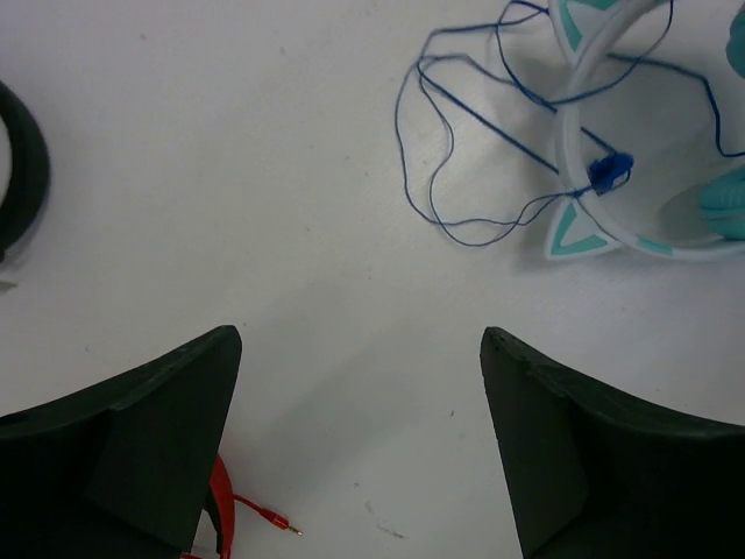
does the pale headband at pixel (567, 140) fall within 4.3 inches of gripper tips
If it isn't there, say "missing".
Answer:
No
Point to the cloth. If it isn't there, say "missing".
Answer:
missing
